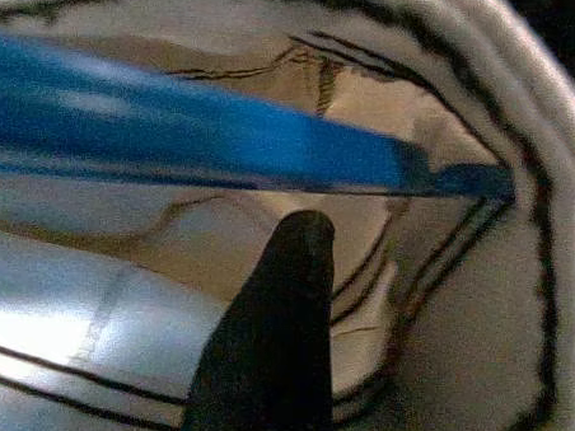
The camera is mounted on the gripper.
What's the camera's distance to point (6, 23)?
2 inches

How far is point (464, 238) from me, looking through this camera?
3 inches

Which would the camera see as farther away: point (452, 68) or point (297, 270)?
point (297, 270)

is point (339, 26) further away than 4 inches from cam
no

Calculate the distance from point (468, 127) to point (6, 23).
2 inches

Estimate depth: point (207, 384).
3 inches

